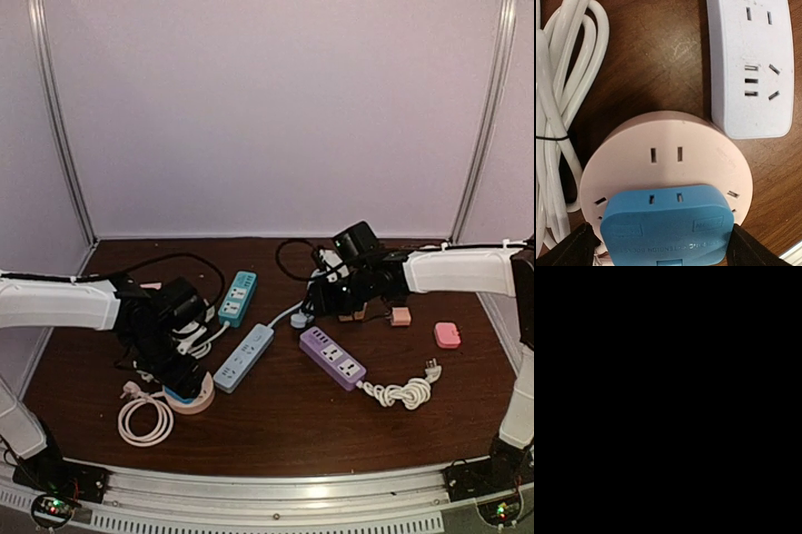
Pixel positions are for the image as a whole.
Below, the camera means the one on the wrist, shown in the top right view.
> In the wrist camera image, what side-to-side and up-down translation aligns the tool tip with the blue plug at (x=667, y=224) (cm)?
Right 0.3 cm, up 1.9 cm.
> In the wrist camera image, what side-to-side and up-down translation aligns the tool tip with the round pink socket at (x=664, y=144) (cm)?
Right 0.2 cm, up 4.9 cm.
